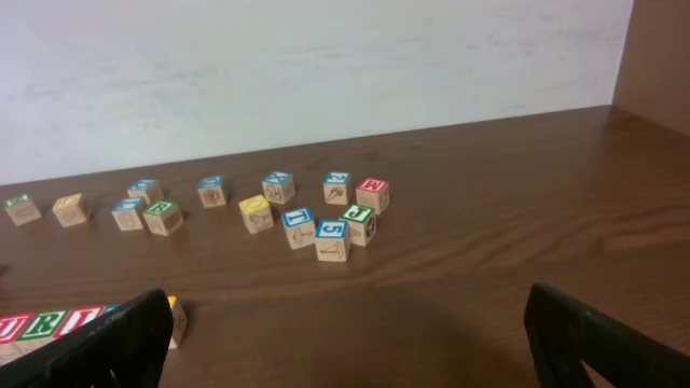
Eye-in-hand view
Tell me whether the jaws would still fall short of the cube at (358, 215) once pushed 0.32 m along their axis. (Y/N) N
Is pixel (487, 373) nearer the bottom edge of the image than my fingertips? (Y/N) Y
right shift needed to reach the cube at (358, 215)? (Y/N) Y
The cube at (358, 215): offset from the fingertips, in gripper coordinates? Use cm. Right: 1.6 cm; down: 10.3 cm; forward: 25.3 cm
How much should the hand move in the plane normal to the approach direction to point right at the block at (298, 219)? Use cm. Left: 4.8 cm; down: 10.9 cm
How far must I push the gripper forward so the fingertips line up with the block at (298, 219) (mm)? 254 mm
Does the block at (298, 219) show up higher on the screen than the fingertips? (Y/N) Y
